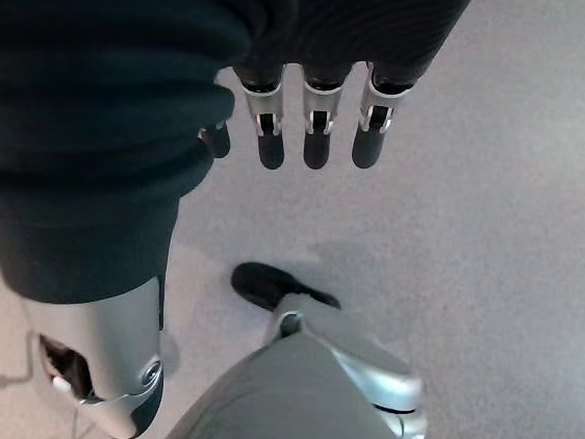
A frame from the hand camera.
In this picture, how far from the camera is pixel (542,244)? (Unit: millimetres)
552 millimetres or so.
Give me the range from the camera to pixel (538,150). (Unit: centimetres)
About 58 centimetres.
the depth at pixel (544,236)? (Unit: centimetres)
55 centimetres from the camera.
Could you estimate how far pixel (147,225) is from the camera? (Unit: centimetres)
7 centimetres from the camera.
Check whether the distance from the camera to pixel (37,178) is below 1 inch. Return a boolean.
False
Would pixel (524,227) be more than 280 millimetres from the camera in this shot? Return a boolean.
True
